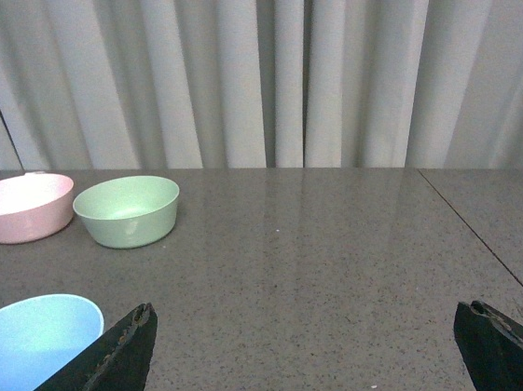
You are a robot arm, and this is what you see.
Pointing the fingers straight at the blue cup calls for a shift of 155 millimetres left and 102 millimetres down.
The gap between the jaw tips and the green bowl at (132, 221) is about 321 millimetres.
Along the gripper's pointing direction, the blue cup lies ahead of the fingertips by 81 millimetres.
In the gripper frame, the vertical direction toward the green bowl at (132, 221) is down.
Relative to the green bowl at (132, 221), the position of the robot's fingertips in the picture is lower.
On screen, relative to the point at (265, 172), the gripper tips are lower.
